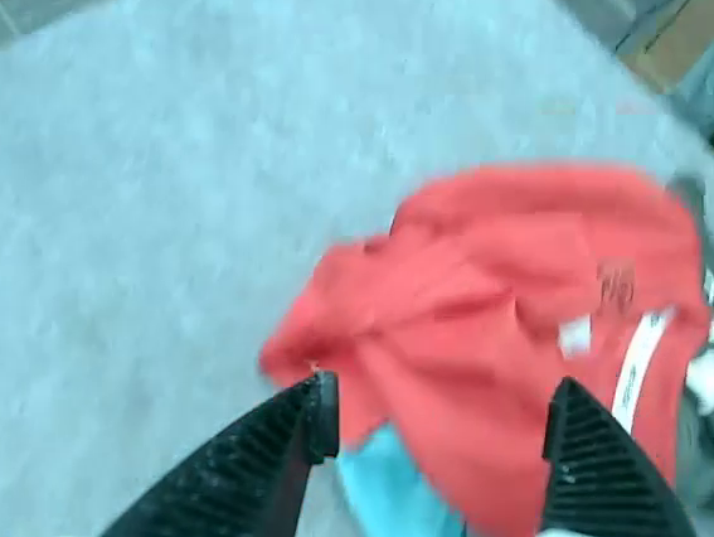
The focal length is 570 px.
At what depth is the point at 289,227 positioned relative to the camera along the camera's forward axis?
35.1 centimetres

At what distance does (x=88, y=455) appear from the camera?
30.5 cm

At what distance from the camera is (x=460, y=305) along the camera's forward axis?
28.4 cm

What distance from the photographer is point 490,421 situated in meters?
0.272

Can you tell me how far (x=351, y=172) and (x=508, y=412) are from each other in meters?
0.177

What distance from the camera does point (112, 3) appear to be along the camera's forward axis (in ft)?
1.222

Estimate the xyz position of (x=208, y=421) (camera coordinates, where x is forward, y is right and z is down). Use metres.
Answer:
(0.317, -0.082, 0.084)

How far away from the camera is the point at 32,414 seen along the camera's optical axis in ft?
1.008

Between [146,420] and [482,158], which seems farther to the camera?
[482,158]

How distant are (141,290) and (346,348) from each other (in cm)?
12.6

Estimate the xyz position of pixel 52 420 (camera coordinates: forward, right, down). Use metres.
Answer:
(0.308, -0.163, 0.081)

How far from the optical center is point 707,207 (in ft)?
1.292

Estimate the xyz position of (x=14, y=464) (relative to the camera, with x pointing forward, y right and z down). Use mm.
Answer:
(300, -179, 102)

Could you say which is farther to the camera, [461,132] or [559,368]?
[461,132]

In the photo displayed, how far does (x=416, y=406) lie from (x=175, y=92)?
244 mm

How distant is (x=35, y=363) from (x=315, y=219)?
0.572 feet

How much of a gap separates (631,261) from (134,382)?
0.896 feet

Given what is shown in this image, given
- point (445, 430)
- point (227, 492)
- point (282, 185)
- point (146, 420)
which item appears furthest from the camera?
point (282, 185)

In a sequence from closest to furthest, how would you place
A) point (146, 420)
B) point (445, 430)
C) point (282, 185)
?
point (445, 430) < point (146, 420) < point (282, 185)

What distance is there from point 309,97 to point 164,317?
0.546ft

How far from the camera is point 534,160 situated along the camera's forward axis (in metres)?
0.385

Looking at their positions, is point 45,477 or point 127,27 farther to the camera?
point 127,27

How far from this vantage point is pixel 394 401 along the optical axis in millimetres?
277
